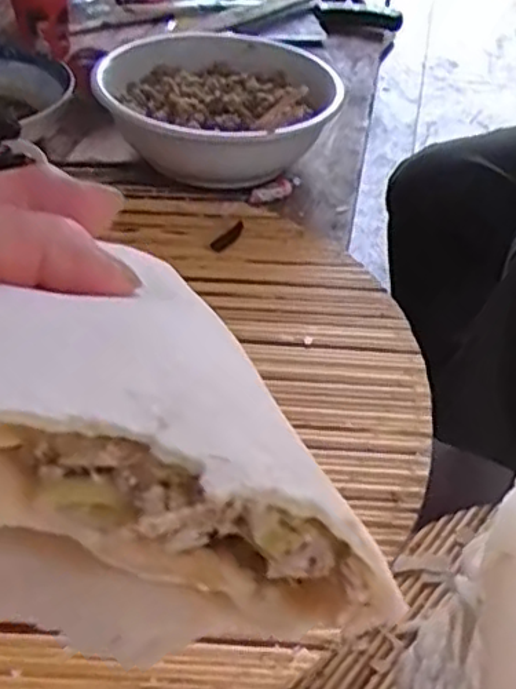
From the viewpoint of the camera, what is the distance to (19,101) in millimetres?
825

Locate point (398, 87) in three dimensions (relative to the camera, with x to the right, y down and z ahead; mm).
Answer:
(419, -766, 2285)

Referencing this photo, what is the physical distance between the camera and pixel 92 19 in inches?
43.21

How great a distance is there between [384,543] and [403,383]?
122mm

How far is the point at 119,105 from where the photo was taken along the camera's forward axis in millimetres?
728

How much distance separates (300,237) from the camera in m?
0.649

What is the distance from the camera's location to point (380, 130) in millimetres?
2022

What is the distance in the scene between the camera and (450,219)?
945mm

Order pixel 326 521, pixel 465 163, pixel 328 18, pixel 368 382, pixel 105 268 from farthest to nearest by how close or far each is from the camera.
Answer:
pixel 328 18
pixel 465 163
pixel 368 382
pixel 105 268
pixel 326 521

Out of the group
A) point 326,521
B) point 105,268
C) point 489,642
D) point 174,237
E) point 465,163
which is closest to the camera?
point 326,521

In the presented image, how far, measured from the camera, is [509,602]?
1.172 feet

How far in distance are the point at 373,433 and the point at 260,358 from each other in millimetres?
93

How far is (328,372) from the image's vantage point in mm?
524

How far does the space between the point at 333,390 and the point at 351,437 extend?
4.0cm

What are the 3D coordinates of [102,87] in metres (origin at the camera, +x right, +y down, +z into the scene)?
(-0.150, -0.249, 0.756)

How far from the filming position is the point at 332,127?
0.809 meters

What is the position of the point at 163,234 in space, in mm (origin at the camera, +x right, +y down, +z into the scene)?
(-78, -91, 646)

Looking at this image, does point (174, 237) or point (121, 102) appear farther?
point (121, 102)

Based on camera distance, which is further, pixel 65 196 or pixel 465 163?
pixel 465 163

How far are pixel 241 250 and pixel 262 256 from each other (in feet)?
0.064

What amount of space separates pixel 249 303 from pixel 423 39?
2.364 metres

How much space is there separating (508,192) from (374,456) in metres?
0.543
